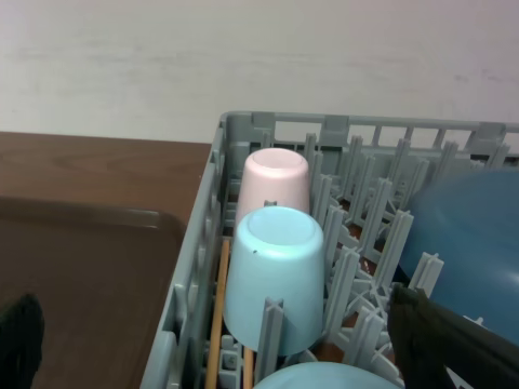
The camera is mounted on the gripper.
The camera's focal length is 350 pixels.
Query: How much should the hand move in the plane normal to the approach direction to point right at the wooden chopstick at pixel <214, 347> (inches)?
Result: 0.2 inches right and 5.3 inches down
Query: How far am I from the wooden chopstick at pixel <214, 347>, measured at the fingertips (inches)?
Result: approx. 6.8 inches
